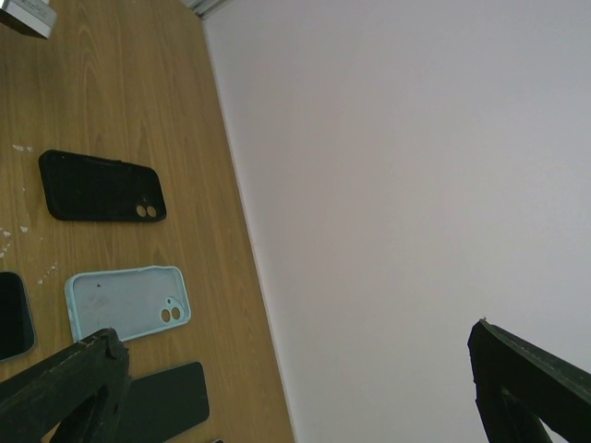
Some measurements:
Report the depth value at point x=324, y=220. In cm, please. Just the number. 64.5
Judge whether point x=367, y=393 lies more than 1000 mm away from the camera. No
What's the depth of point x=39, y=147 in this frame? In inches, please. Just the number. 14.5
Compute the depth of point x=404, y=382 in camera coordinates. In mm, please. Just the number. 558
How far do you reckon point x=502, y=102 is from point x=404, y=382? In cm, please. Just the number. 44.8
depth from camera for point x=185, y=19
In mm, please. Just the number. 727
